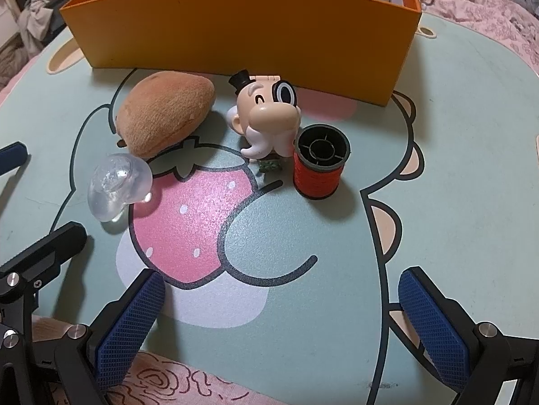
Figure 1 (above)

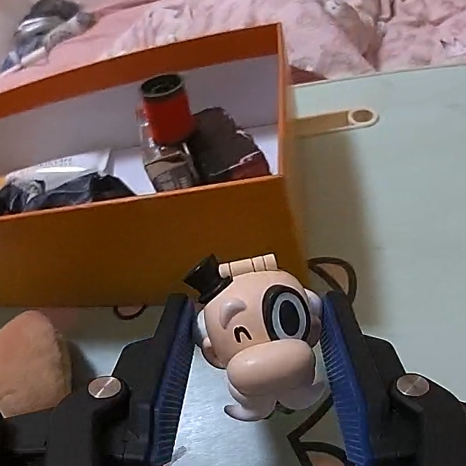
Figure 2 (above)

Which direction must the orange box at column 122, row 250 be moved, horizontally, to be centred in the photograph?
right
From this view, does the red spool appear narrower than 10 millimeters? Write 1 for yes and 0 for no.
0
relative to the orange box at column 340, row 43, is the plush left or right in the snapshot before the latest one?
left
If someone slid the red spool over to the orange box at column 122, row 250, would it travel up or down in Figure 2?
down
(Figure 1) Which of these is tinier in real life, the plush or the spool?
spool
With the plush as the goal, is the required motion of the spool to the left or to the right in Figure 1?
left
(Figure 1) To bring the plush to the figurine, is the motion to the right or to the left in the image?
right
